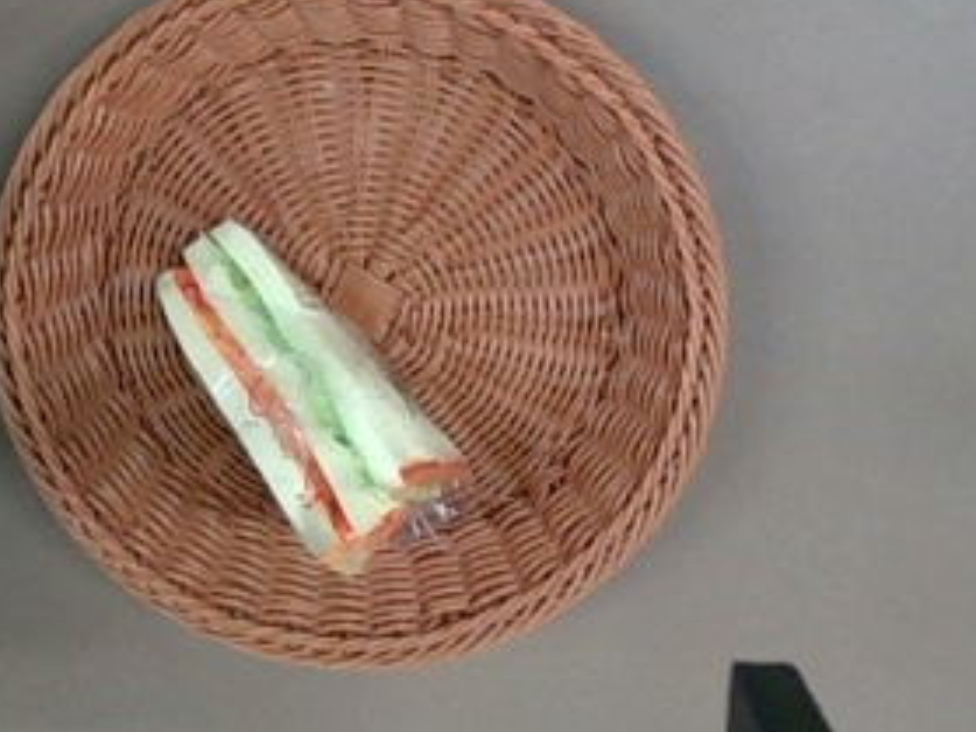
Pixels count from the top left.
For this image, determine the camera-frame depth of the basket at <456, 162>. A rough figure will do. 22 inches
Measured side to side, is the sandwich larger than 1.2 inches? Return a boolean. True
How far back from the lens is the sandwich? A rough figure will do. 19 inches
